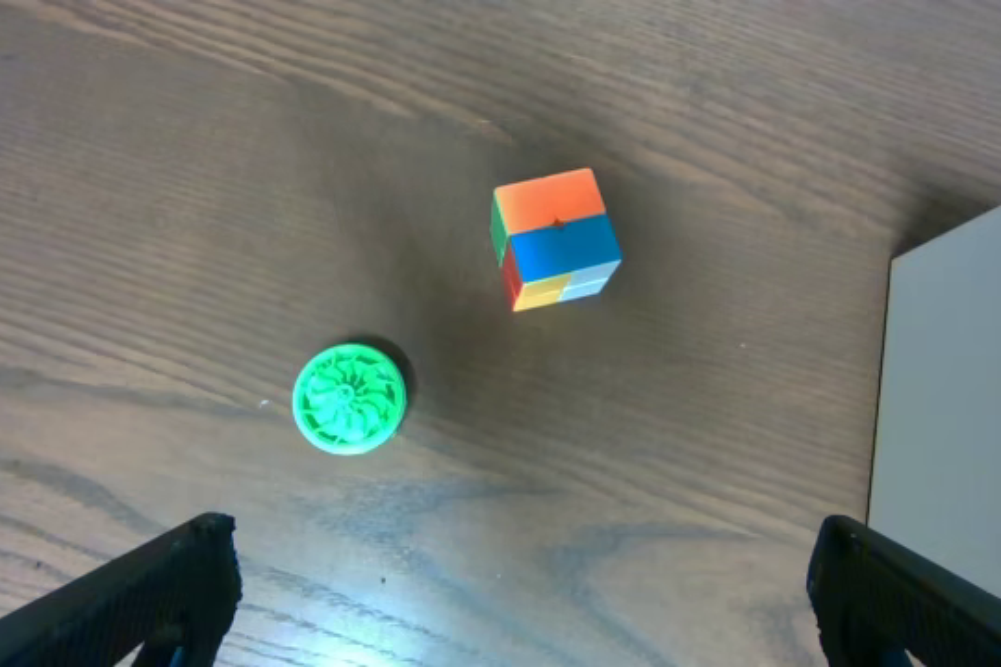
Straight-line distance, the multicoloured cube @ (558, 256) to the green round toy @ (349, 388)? Looks like 11.4 cm.
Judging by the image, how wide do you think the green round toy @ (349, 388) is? Somewhere near 5.2 cm.
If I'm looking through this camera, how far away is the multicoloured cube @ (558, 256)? Somewhere near 27.7 cm.
